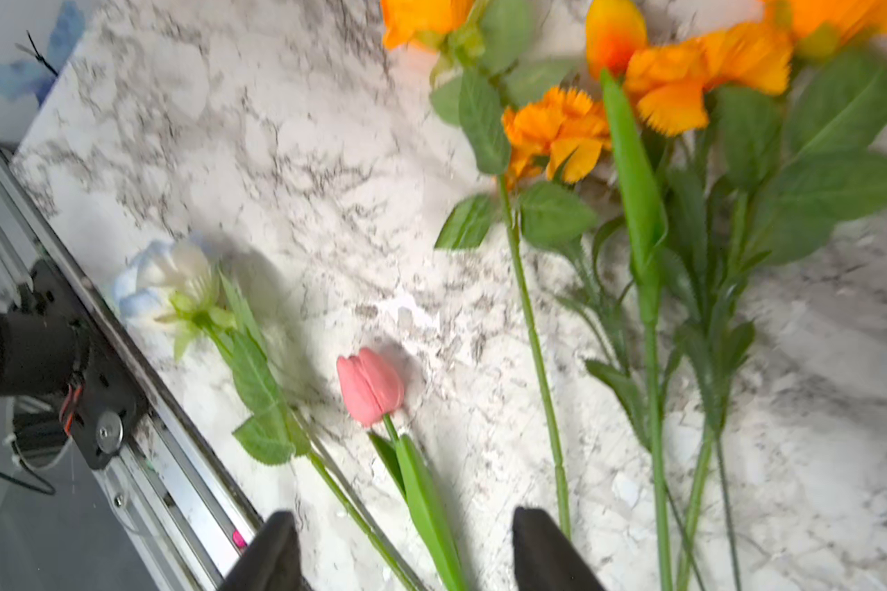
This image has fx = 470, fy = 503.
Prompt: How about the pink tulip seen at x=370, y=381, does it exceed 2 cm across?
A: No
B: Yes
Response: B

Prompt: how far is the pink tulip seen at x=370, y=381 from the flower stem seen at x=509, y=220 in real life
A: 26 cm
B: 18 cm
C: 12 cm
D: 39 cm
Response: C

